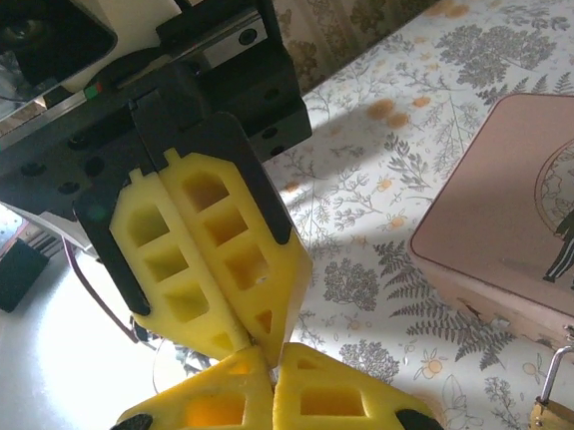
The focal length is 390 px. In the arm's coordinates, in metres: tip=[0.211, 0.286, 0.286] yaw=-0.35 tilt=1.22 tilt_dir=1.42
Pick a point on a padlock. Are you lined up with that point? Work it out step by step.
Padlock: at (556, 425)
Spot straight below the gripper: below the image
Error right in the image: about 0.074 m
Error up in the image: about 0.028 m
Image right, in the arm's axes = (cos(yaw), sin(yaw)) = (cos(-0.35), sin(-0.35)) = (0.939, -0.343)
Image up, in the arm's axes = (-sin(yaw), cos(yaw)) = (0.343, 0.939)
Move = error right * image right + error up * image up = 0.074 * (0.939, -0.343) + 0.028 * (0.343, 0.939) = (0.079, 0.001) m
New position = tip + move = (0.211, 0.286) + (0.079, 0.001) = (0.290, 0.287) m
Length of the move = sqrt(0.079^2 + 0.001^2) = 0.079 m
Lined up (within 0.02 m)? 0.079 >= 0.02, so no
